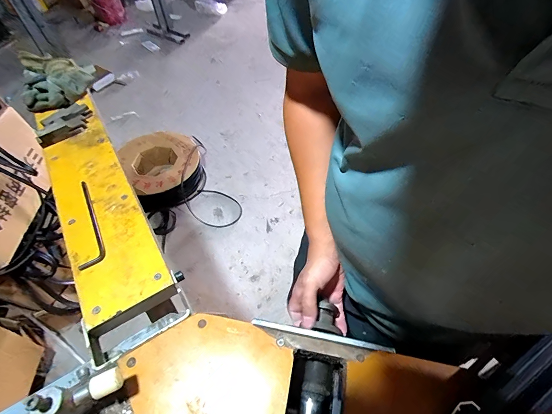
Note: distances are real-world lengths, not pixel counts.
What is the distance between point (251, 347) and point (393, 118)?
306 mm

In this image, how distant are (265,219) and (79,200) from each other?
1.097m

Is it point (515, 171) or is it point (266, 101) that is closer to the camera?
point (515, 171)

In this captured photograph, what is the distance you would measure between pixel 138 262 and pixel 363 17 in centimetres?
41.1

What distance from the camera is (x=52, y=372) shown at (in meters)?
1.171

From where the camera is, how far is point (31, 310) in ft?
3.661

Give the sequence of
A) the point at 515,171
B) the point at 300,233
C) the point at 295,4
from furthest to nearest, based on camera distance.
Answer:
the point at 300,233 > the point at 295,4 > the point at 515,171

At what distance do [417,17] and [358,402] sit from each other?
36.5cm

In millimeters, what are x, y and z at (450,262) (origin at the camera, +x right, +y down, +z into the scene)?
(129, 41, 218)

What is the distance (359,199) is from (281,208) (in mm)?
1326

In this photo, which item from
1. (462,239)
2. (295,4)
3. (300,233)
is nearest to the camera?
(462,239)

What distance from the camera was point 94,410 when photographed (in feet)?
1.083

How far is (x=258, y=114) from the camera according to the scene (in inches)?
82.54

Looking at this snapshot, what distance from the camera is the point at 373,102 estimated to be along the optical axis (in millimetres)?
203

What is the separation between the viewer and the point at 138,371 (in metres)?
0.351

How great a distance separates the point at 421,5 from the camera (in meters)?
0.155

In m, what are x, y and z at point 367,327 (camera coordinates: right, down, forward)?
(0.160, 0.209, 0.509)

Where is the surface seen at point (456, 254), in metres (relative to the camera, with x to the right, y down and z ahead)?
(0.129, 0.034, 0.210)

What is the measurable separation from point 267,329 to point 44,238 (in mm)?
1037

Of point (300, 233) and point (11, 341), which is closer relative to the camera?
point (11, 341)

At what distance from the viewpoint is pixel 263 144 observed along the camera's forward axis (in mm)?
1901

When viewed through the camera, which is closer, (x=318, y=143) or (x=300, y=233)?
(x=318, y=143)

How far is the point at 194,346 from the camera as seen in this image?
14.32 inches
